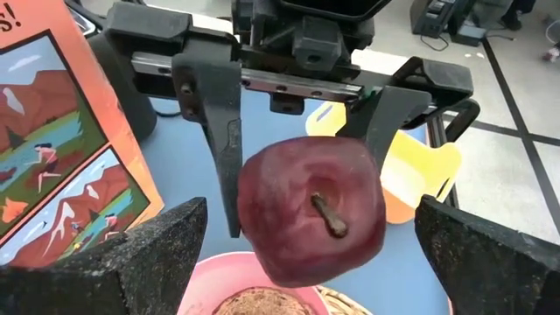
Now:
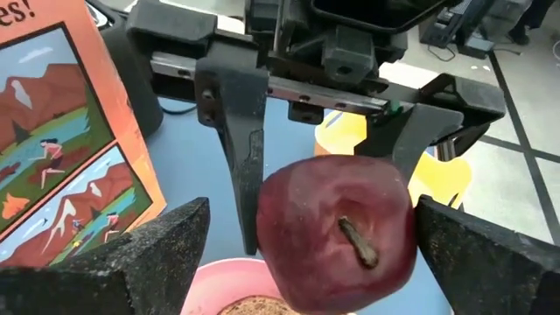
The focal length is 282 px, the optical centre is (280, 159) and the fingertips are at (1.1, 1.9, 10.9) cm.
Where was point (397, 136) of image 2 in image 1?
[370, 119]
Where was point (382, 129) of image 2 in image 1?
[358, 113]
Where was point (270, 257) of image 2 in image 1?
[249, 234]
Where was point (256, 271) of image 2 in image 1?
[253, 263]
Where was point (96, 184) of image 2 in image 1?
[93, 186]
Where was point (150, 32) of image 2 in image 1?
[126, 33]
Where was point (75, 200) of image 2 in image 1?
[73, 203]
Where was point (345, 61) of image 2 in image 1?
[313, 50]
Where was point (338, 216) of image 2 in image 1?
[310, 192]
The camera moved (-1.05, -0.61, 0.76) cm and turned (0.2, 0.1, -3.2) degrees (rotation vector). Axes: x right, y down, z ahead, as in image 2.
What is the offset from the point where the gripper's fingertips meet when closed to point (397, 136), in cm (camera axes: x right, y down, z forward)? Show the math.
In image 1: (370, 119)
Lens distortion: small
Without the rotation = (370, 119) rotated by (-0.2, -0.1, 3.2) degrees = (371, 125)
Disparity in x = 371 - 397 = -26 px
Pixels from centre = 371 - 280 = 91 px
Depth = (focal length × move right - pixels from centre × move ahead) / disparity = (282 × (-1.05) - 91 × 0.76) / (-26) = (-296.1 - 69.16) / (-26) = -365.26 / (-26) = 14.0 cm
Right of the camera = (x - centre x) × depth / focal length = (397 - 280) × 14.0 / 282 = 5.8 cm
Down from the camera = (y - centre y) × depth / focal length = (136 - 159) × 14.0 / 282 = -1.1 cm
Offset = (right, down, depth) - fingertips = (5.8, -1.1, 14.0) - (1.1, 1.9, 10.9) = (4.7, -3.0, 3.1) cm
Between the fingers? no
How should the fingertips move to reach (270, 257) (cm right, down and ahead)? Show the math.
In image 1: (249, 234)
Lens distortion: small
Without the rotation = (249, 234) rotated by (-0.2, -0.1, 3.2) degrees = (244, 233)
Disparity in x = 244 - 270 = -26 px
Pixels from centre = 244 - 280 = -36 px
Depth = (focal length × move right - pixels from centre × move ahead) / disparity = (282 × (-1.05) - (-36) × 0.76) / (-26) = (-296.1 - (-27.36)) / (-26) = -268.74 / (-26) = 10.3 cm
Right of the camera = (x - centre x) × depth / focal length = (270 - 280) × 10.3 / 282 = -0.4 cm
Down from the camera = (y - centre y) × depth / focal length = (257 - 159) × 10.3 / 282 = 3.6 cm
Offset = (right, down, depth) - fingertips = (-0.4, 3.6, 10.3) - (1.1, 1.9, 10.9) = (-1.5, 1.7, -0.6) cm
Between the fingers? maybe
